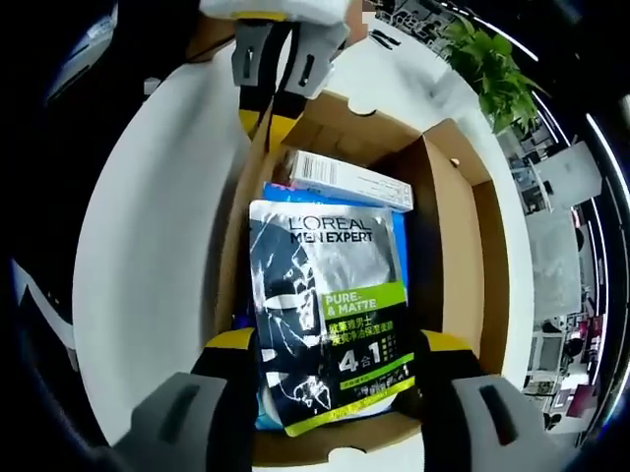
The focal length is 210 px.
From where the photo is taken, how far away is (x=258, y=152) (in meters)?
0.14

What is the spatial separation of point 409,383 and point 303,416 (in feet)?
0.32

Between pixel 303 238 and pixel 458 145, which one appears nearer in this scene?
pixel 303 238

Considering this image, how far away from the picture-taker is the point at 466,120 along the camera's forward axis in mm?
525

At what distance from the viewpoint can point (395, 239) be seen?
0.18 meters

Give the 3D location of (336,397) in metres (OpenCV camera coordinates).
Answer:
(0.006, 0.113, 0.116)

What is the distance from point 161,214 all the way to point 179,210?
0.02 meters

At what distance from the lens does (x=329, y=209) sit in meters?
0.15

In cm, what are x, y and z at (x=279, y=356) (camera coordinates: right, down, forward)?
(-3.1, 7.4, 11.3)

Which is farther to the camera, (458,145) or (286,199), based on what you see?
(458,145)

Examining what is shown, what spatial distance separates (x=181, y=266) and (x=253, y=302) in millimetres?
99

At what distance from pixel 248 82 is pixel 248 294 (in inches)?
6.37

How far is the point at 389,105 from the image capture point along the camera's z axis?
1.114ft

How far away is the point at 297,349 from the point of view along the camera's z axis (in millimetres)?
119

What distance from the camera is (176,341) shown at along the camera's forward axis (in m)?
0.14

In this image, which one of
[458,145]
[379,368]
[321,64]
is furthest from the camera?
[458,145]

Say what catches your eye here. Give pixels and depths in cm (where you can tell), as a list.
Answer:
- carton (350,180): 16.7 cm
- green plant (488,65)
- blue pack (400,256): 17.7 cm
- table (148,246)
- shoe box (464,246): 18.8 cm

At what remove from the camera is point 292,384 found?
0.11 meters
